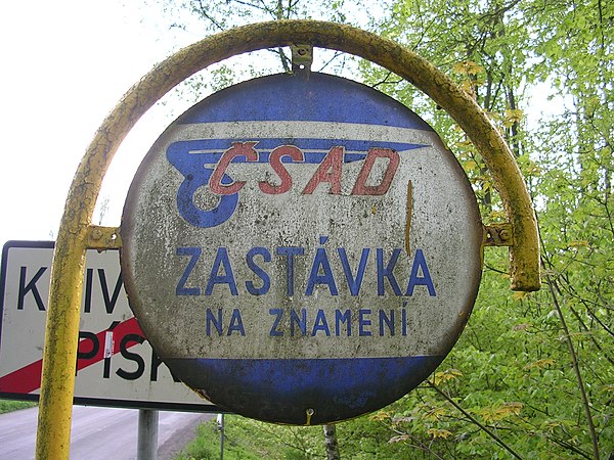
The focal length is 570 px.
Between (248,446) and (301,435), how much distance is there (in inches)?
312

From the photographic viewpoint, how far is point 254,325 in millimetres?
1049

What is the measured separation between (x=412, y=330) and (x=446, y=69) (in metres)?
4.90

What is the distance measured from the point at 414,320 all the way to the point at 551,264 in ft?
7.96

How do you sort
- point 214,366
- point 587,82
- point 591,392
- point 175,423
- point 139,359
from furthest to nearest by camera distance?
point 175,423 → point 587,82 → point 591,392 → point 139,359 → point 214,366

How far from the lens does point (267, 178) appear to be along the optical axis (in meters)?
1.10

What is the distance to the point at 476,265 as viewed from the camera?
42.4 inches

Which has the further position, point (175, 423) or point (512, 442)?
point (175, 423)

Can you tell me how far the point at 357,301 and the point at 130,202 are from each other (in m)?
0.46

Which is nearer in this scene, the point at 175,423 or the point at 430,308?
the point at 430,308

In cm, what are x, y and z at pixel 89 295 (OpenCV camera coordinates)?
(-71, 22, 187)

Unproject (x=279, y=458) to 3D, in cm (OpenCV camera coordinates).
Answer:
(-53, 450, 1123)

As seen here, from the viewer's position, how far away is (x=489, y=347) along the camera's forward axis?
17.9 ft

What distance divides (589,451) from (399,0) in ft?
15.4

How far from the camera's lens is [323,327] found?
1049mm

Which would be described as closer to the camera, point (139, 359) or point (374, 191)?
point (374, 191)

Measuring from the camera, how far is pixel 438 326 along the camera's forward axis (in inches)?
41.7

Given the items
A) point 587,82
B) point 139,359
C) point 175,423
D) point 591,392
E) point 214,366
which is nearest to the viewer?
point 214,366

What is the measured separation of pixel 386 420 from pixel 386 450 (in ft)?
3.50

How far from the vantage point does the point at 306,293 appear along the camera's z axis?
105 centimetres

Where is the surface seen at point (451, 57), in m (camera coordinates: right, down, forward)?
(1.39, -1.65, 5.46)

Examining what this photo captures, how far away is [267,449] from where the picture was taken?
13.1 metres

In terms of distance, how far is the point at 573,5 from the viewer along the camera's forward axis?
4.43 metres
